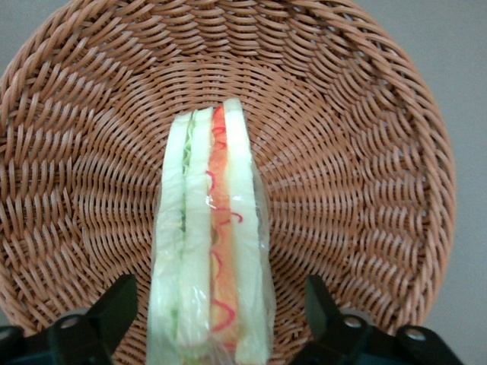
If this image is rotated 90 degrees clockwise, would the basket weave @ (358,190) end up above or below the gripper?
below
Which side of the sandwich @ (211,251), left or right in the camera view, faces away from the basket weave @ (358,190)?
left
